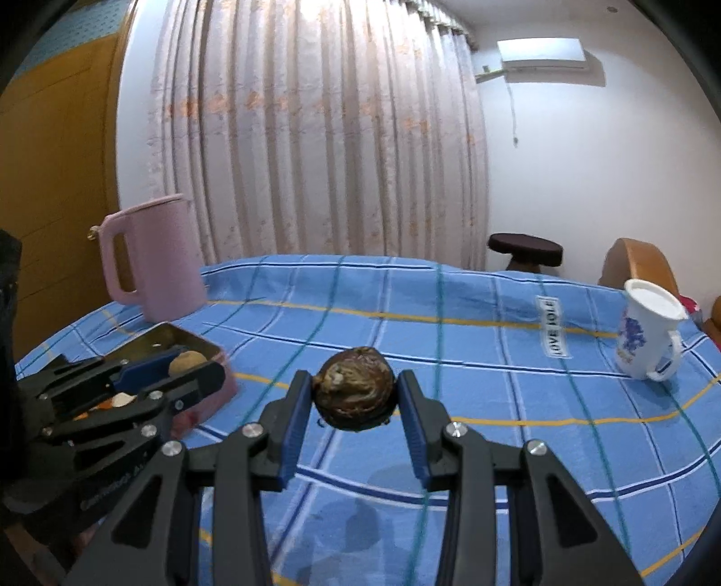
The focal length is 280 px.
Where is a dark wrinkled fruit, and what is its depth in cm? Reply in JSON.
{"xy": [354, 394], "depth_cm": 10.9}
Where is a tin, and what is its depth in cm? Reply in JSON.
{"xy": [198, 344], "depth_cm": 27.2}
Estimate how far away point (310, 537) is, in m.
0.12
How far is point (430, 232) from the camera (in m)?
1.83
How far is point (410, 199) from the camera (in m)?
1.61
